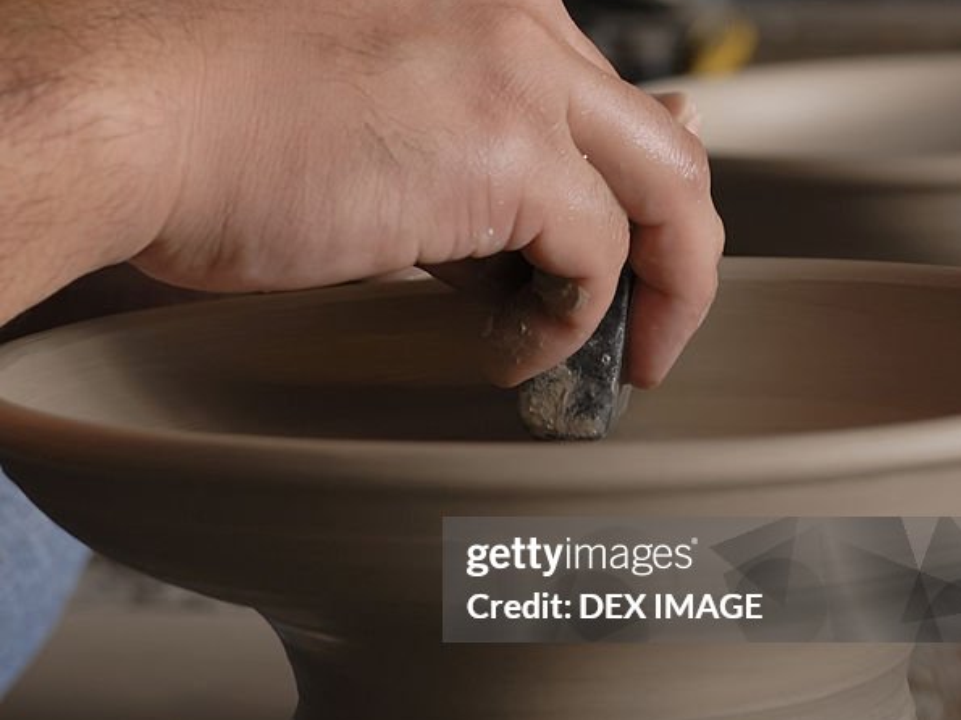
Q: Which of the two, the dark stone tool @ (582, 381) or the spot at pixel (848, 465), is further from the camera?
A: The dark stone tool @ (582, 381) is deeper.
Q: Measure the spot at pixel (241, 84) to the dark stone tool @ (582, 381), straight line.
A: Around 91 mm.
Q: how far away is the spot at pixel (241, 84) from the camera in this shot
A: The camera is 635 mm from the spot at pixel (241, 84).
